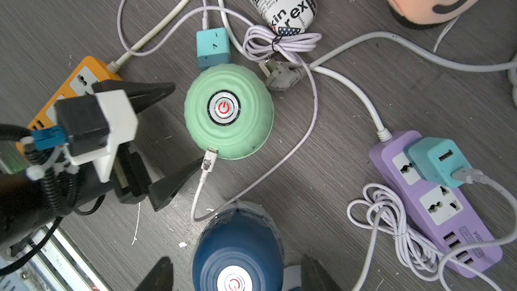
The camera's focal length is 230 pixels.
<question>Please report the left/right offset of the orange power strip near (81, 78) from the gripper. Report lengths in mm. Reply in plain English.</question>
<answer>To be in line with the orange power strip near (81, 78), the fingertips should slide 215 mm left.</answer>
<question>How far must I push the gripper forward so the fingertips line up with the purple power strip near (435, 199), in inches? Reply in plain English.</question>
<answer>The along-axis distance from the fingertips to the purple power strip near (435, 199) works out to 5 in.</answer>
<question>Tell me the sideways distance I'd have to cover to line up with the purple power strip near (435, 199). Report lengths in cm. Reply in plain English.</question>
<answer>Taken left-right from the claw, the purple power strip near (435, 199) is located 21 cm right.</answer>
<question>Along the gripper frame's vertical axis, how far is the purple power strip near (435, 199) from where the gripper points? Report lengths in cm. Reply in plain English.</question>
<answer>In gripper coordinates, the vertical correction needed to align with the purple power strip near (435, 199) is 8 cm down.</answer>
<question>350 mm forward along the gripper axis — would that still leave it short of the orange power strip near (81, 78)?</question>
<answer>nope</answer>
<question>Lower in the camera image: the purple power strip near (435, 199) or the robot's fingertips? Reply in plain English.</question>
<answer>The robot's fingertips are lower in the camera image.</answer>
